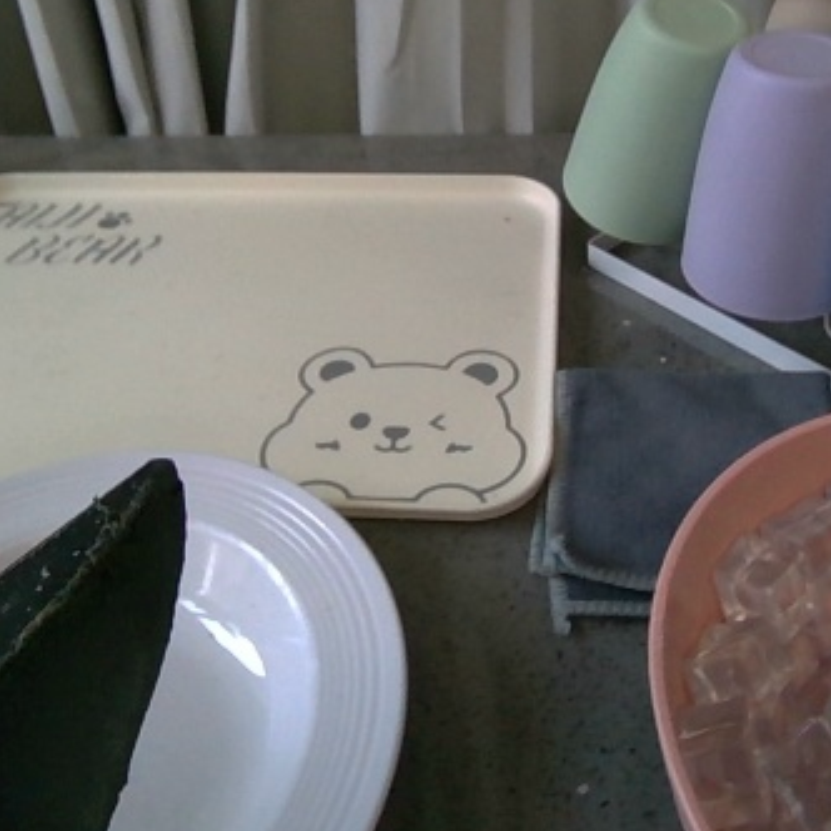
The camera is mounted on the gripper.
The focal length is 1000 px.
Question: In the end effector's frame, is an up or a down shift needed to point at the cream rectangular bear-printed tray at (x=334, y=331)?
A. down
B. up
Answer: A

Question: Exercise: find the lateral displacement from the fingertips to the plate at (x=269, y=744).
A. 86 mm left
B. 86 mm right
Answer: A

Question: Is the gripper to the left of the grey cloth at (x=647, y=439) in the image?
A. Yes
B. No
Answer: A

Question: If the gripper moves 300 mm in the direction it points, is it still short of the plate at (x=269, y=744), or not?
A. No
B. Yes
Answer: A

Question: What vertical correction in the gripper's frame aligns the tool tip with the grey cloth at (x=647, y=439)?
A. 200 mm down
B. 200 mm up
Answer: A

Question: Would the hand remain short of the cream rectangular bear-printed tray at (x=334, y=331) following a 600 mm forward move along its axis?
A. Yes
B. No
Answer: B

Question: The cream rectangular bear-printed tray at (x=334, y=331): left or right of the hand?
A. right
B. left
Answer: B

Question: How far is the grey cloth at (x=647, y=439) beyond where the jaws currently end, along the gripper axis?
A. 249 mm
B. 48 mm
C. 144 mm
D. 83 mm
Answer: A

